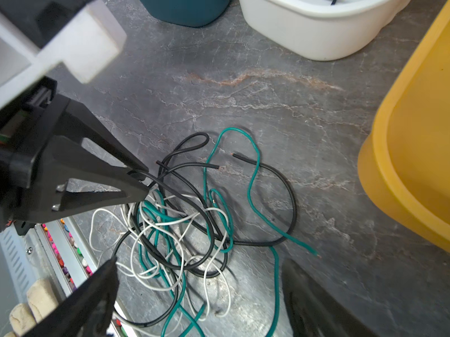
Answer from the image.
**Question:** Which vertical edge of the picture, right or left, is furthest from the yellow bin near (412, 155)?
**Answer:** left

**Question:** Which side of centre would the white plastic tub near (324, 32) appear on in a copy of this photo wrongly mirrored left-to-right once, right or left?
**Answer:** left

